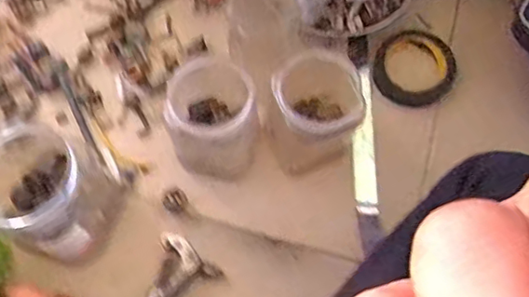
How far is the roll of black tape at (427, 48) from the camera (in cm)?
73.4
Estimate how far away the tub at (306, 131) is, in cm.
66.0
